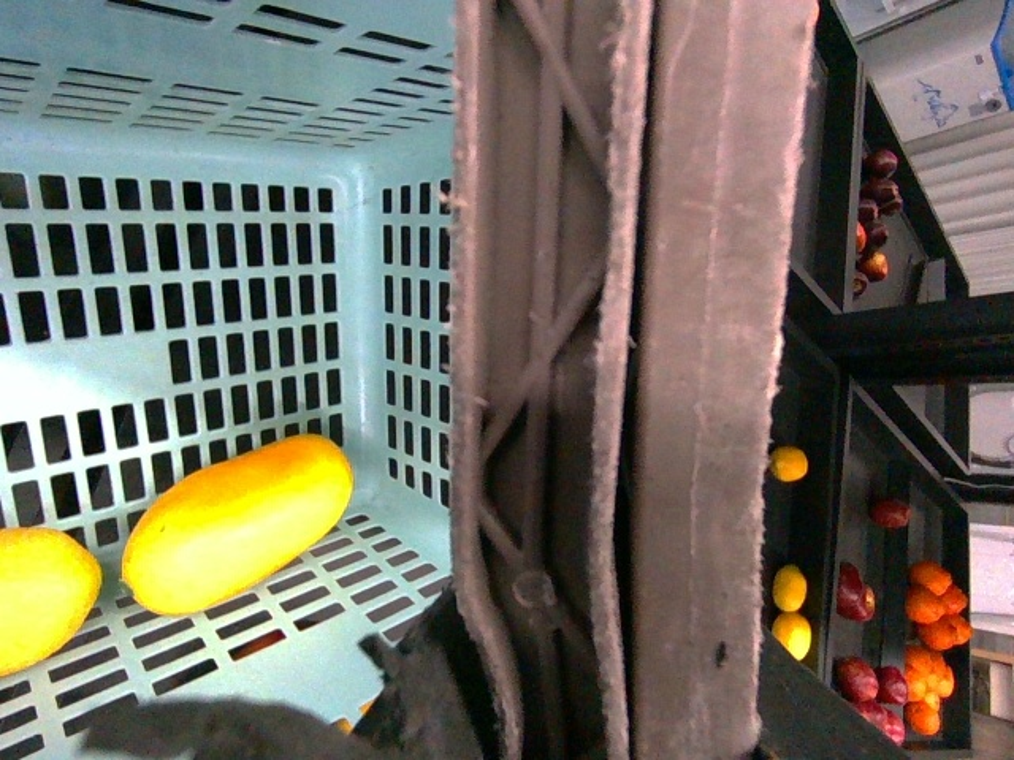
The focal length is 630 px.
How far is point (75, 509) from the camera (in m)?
0.28
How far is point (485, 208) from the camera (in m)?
0.07
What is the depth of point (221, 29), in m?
0.17
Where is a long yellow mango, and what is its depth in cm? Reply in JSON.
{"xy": [244, 515], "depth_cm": 28.2}
